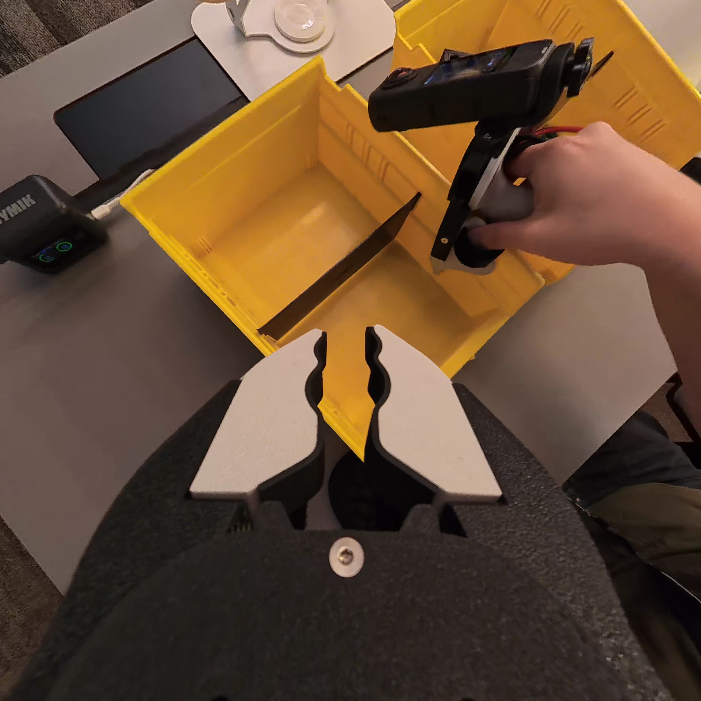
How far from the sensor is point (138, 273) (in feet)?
1.05

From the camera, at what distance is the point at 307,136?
314mm

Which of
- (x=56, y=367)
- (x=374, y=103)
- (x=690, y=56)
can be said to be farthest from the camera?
(x=690, y=56)

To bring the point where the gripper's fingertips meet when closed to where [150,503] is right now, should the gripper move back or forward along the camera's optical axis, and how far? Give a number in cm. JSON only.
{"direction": "back", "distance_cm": 8.4}

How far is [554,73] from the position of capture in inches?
6.15

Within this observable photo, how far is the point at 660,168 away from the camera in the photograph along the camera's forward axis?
0.544 ft

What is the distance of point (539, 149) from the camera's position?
19.2 cm

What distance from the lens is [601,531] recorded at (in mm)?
430

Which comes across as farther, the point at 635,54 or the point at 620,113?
the point at 620,113

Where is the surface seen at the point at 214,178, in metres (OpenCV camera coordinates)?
(-0.126, -0.160, 0.273)

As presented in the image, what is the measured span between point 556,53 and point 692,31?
22.73 inches

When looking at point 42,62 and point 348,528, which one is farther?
point 42,62

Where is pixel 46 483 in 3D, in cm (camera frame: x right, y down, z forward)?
(-30.2, 13.3, 29.2)

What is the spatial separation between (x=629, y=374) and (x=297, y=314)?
1.373ft

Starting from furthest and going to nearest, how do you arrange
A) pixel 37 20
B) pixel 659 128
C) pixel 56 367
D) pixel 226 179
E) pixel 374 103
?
pixel 37 20 > pixel 659 128 > pixel 56 367 > pixel 226 179 > pixel 374 103

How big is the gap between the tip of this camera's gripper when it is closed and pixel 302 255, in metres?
0.23

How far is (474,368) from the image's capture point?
35.3 cm

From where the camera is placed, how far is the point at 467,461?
0.230 ft

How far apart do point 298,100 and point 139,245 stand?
8.81 inches

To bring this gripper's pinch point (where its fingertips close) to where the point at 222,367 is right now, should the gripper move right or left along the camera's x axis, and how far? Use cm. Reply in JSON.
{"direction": "left", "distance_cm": 13.8}

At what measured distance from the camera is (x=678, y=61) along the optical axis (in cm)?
42.7

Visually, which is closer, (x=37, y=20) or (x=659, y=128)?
(x=659, y=128)

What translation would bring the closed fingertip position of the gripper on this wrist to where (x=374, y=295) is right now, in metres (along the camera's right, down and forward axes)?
(0.029, -0.057, 0.204)

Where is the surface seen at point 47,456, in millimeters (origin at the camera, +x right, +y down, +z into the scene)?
(-303, 106, 295)

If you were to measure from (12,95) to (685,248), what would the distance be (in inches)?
24.57

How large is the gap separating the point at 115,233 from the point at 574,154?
41.9 cm

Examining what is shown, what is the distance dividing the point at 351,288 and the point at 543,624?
32.4 centimetres
